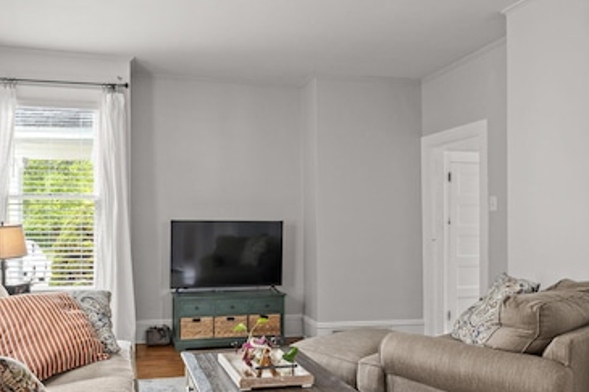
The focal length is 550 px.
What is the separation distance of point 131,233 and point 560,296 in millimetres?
3976

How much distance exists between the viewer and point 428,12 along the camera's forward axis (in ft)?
13.3

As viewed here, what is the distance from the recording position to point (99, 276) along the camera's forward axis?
4.82m

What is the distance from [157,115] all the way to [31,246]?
1784 mm

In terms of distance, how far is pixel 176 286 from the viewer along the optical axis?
534 centimetres

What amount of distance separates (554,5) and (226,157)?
327 cm

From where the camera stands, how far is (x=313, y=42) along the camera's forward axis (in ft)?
15.3

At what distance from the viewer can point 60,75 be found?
4.86m

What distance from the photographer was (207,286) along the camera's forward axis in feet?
17.8

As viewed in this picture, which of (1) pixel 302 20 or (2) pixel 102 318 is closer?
(2) pixel 102 318

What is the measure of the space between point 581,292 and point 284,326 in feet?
10.7

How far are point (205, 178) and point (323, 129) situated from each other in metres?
1.31

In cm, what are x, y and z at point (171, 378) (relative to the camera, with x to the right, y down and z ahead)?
(-96, 142, 417)

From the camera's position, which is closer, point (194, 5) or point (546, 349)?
point (546, 349)

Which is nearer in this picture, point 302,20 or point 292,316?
point 302,20

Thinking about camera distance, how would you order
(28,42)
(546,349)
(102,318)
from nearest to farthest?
(546,349) < (102,318) < (28,42)

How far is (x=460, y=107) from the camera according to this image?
5.26m

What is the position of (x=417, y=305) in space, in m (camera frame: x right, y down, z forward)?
(1.27, 1.15, 5.82)

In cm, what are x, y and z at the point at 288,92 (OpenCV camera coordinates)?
(-8, -111, 607)

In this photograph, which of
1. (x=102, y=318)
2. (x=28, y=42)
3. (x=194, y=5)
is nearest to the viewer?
(x=102, y=318)

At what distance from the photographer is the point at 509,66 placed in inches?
158

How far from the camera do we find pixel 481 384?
7.97ft

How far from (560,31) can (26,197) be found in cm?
434
